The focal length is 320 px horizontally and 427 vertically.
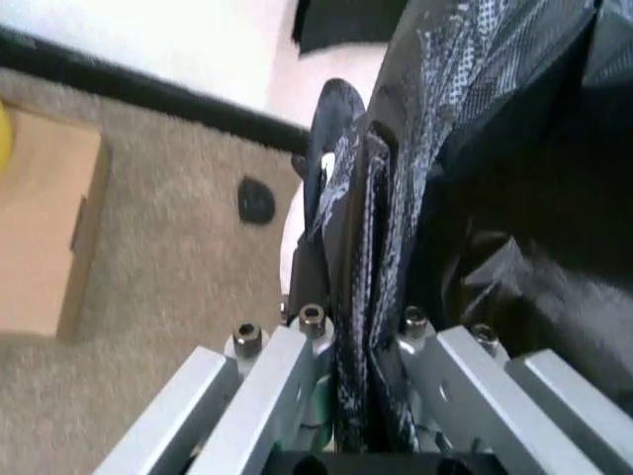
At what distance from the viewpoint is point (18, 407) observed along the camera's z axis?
12.85 inches

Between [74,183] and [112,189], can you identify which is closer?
[74,183]

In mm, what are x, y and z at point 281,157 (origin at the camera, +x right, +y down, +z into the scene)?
(-56, -104, 549)

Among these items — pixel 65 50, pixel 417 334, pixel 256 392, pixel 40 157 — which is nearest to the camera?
pixel 256 392

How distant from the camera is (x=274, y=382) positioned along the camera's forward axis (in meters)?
0.072

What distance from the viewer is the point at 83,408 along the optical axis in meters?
0.348

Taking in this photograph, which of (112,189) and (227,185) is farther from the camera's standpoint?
(227,185)

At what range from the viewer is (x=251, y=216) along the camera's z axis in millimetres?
499

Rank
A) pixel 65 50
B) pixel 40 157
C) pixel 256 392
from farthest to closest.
pixel 65 50 → pixel 40 157 → pixel 256 392

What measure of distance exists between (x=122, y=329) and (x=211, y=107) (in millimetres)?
257

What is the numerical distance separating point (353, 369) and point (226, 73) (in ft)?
1.366

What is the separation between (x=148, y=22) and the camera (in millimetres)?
369

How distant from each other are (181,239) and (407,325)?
41.1cm

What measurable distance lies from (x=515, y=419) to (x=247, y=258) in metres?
0.440

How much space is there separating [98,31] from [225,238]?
0.242 metres

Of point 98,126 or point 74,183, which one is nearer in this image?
point 74,183

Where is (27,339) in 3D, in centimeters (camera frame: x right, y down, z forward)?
(-28.9, 7.6, 32.0)

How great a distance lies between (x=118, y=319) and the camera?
38.5 cm

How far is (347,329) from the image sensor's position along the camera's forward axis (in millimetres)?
89

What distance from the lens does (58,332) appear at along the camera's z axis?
1.046ft

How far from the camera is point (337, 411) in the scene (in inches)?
3.75

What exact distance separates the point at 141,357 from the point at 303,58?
0.347 m

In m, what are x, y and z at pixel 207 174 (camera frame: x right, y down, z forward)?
(-0.162, -0.073, 0.485)
